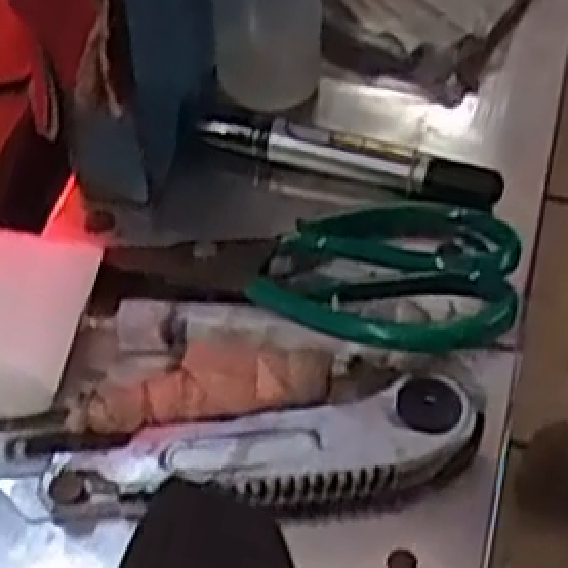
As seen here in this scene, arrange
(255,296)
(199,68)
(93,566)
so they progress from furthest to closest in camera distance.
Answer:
(199,68) > (255,296) > (93,566)

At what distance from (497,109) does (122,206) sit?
18.2 cm

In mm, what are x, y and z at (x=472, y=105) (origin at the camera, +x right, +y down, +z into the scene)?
(87, -82, 560)

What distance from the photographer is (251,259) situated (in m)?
0.480

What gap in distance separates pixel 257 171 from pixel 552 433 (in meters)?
0.824

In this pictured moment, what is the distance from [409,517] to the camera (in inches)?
16.99

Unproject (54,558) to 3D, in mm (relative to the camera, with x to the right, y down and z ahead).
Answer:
(-77, 92, 405)

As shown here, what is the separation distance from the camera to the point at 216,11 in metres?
0.547

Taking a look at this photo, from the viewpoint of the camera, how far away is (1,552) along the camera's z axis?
41.0cm

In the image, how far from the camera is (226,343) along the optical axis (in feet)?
1.445

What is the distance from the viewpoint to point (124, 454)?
1.374 ft

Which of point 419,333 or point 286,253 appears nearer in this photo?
point 419,333

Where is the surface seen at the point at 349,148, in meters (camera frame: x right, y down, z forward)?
(0.028, -0.057, 0.514)

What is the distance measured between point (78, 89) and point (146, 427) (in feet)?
0.434

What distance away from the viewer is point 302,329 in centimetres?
44.5

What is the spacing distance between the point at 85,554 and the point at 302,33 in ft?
0.865

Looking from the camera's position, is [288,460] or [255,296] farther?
[255,296]

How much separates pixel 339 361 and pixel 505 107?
0.180 meters

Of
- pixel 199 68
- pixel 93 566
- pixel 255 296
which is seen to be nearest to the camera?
pixel 93 566

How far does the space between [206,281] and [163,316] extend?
0.102ft

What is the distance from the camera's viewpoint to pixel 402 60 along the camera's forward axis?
0.576 meters

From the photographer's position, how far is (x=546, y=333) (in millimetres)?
1392
